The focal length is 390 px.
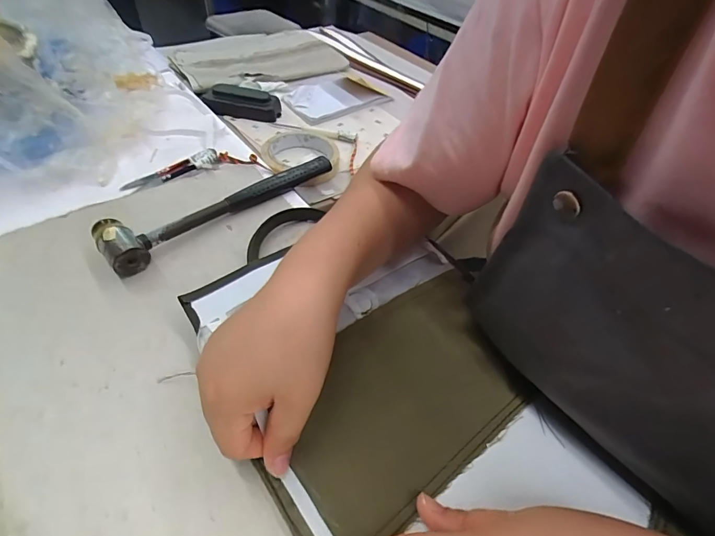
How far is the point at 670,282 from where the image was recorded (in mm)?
151

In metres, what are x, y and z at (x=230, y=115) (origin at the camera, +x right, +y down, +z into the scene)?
(-0.182, -0.220, 0.562)

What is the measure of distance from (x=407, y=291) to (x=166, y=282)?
20.8 cm

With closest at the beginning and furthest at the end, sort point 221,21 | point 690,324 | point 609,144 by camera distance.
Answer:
point 690,324 < point 609,144 < point 221,21

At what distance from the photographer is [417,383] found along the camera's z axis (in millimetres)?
280

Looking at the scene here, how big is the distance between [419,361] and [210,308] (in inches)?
6.55

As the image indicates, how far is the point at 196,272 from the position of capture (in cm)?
34.7

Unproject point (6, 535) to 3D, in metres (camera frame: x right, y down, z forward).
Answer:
(-0.195, 0.149, 0.217)

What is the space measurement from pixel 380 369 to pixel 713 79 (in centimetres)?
23.1

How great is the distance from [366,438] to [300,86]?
55.0 cm

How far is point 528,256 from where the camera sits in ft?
0.716

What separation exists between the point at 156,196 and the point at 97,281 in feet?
0.391

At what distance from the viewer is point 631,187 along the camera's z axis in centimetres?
17.5

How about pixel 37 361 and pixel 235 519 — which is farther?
pixel 37 361

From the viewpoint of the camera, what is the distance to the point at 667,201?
169 mm

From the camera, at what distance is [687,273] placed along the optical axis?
0.471ft

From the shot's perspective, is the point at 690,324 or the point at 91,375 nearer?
the point at 690,324

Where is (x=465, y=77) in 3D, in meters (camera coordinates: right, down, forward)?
(0.061, -0.107, 0.219)

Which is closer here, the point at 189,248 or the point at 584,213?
the point at 584,213

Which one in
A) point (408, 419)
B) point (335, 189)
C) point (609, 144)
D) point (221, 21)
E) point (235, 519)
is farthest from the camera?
point (221, 21)

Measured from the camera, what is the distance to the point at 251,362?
0.204 meters

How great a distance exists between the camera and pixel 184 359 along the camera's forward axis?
11.39 inches

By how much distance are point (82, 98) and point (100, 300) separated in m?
0.273
